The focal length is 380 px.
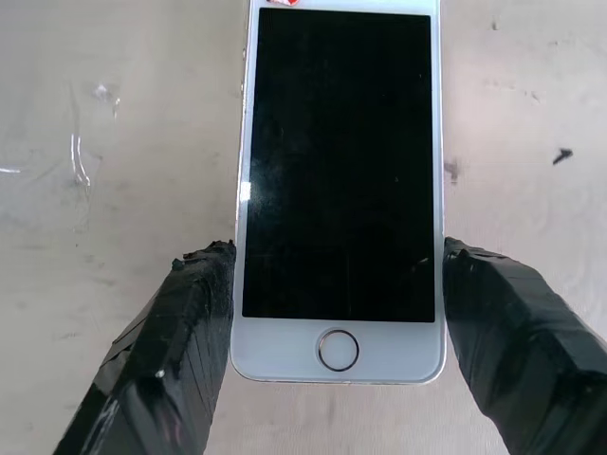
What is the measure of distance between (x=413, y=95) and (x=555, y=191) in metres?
0.06

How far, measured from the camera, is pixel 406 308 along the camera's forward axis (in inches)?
3.72

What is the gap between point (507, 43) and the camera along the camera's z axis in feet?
0.41

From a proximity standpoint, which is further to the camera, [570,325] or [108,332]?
[108,332]

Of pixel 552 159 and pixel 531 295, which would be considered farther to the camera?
pixel 552 159

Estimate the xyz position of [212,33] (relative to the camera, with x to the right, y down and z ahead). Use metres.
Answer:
(-0.027, -0.062, 0.119)

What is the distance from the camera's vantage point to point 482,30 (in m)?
0.12

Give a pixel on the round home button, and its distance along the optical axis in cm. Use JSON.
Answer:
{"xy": [340, 349], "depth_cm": 9.4}

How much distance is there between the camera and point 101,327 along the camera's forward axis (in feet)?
0.36

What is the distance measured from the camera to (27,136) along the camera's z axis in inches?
4.55

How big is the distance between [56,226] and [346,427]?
0.349 ft

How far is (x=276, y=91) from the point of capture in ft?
0.34

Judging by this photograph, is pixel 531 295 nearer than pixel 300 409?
Yes

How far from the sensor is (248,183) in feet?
0.33

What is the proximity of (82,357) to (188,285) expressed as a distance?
6.3 centimetres

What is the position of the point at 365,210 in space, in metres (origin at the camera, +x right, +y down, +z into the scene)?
(0.018, -0.004, 0.099)

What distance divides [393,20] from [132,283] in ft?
0.35

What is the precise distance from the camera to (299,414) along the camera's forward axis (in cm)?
10.9
